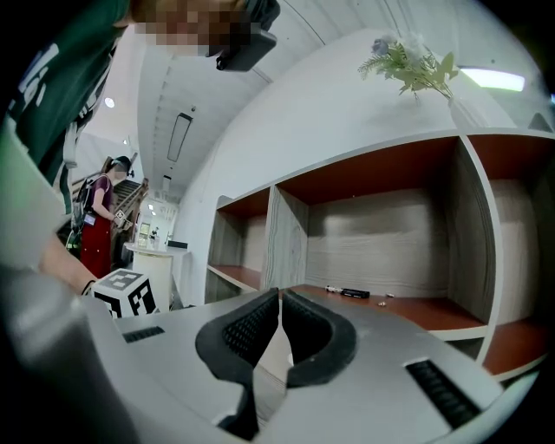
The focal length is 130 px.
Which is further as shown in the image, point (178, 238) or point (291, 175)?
point (178, 238)

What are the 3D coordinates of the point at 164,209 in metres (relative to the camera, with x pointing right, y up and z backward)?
(-4.251, 0.432, -3.998)

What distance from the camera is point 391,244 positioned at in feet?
0.645

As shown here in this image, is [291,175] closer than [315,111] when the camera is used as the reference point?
Yes

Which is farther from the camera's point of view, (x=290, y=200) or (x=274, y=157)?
(x=274, y=157)

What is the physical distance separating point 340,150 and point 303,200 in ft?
0.658

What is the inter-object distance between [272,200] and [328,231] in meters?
0.147

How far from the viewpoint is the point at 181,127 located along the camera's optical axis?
1407 millimetres

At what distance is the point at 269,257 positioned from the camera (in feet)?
0.823

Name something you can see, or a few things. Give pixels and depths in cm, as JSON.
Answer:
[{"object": "black pen", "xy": [352, 292], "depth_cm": 20.3}]

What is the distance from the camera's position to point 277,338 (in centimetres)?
29.0

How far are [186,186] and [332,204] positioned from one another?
4.930m

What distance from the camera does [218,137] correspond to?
206.4 cm

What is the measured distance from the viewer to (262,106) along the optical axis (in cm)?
96.0

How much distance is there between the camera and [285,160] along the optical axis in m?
0.507

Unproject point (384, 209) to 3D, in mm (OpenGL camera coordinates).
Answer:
(211, 23, -218)

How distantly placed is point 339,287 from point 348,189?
0.671ft

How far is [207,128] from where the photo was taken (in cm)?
186.3
